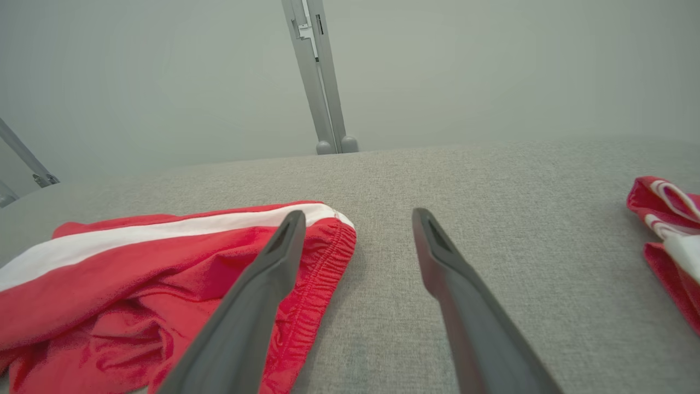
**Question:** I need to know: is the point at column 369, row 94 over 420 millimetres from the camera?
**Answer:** yes

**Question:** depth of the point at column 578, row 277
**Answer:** About 168 millimetres.

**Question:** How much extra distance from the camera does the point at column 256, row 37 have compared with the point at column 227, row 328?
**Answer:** Around 495 millimetres deeper.

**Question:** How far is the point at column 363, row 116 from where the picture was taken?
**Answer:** 653 millimetres from the camera.

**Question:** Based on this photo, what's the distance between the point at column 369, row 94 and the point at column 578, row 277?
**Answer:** About 541 millimetres apart.

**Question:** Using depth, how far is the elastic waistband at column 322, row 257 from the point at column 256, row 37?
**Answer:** Straight line: 565 millimetres.

